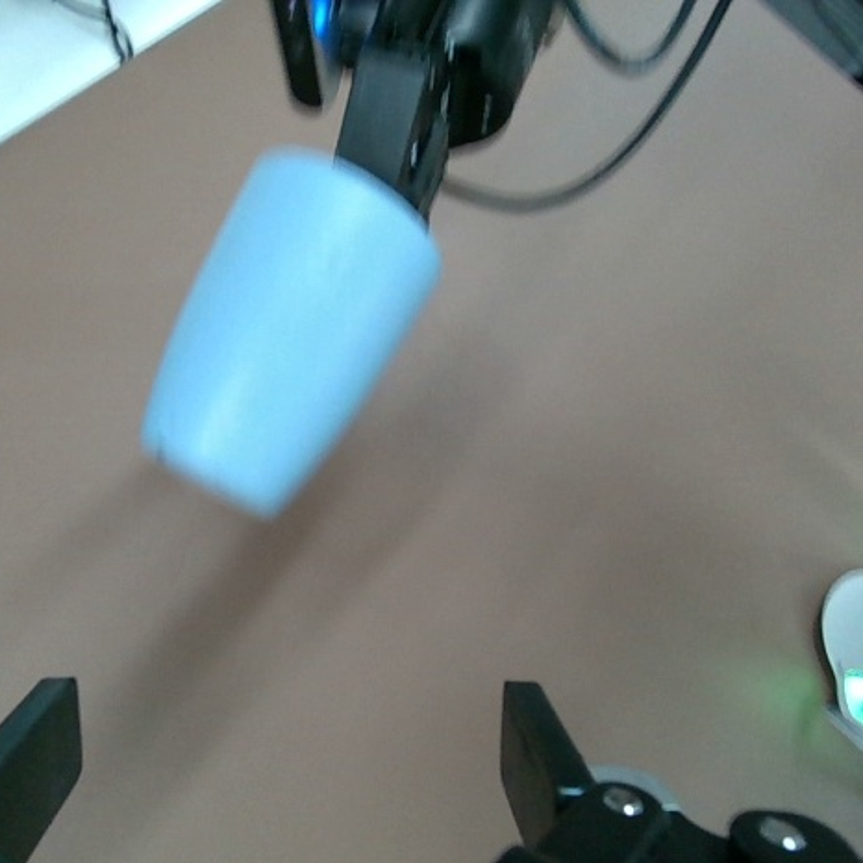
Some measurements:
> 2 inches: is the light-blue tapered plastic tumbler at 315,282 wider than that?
yep
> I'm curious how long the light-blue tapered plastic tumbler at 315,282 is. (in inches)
~5.8 inches
